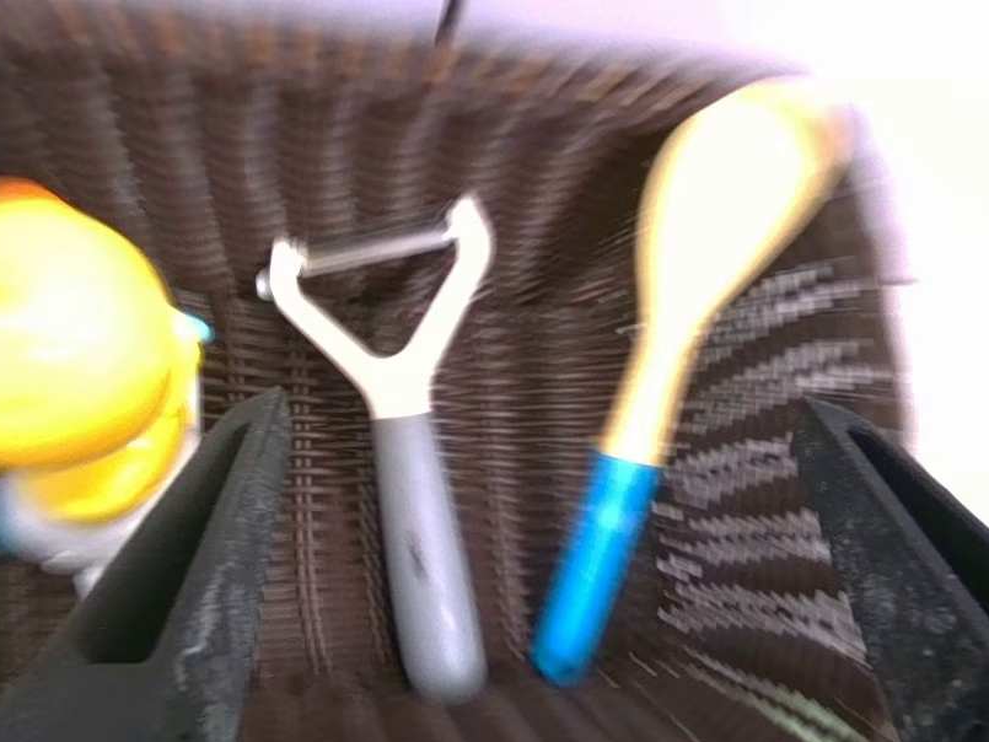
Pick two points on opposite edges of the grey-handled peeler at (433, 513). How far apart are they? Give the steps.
Physical size ~ 15.0 cm
Edge pixels: (368, 235), (476, 692)
Size in pixels = sqrt((476 - 368)**2 + (692 - 235)**2) = 470 px
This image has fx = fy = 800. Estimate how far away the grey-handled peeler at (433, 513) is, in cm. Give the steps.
Distance = focal length * physical size / size in pixels = 800 * 15.0 / 470 = 25.5 cm
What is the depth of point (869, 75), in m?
0.219
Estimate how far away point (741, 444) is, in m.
0.254
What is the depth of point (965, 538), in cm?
9.8
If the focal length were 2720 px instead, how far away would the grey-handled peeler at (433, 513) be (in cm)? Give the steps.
Distance = focal length * physical size / size in pixels = 2720 * 15.0 / 470 = 86.8 cm
